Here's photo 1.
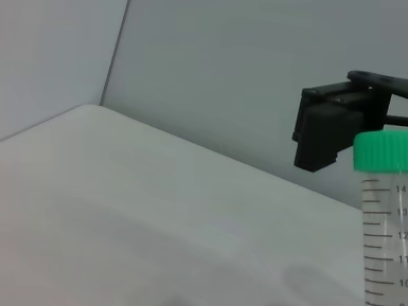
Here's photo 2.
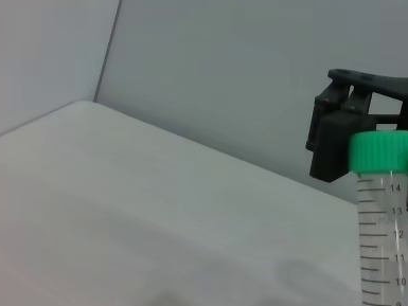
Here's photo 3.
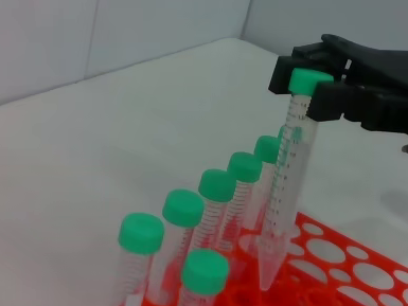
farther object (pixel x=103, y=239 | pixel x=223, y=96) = pixel x=223, y=96
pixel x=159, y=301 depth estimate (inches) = 13.4
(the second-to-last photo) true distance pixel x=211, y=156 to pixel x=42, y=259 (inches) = 12.9
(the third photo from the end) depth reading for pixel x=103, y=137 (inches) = 28.9
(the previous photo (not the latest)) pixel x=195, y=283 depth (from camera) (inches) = 20.6
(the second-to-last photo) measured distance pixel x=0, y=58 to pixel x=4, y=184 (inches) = 4.4
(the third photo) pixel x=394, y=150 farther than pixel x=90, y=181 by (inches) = 9.0
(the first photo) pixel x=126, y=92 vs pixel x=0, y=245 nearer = pixel x=0, y=245
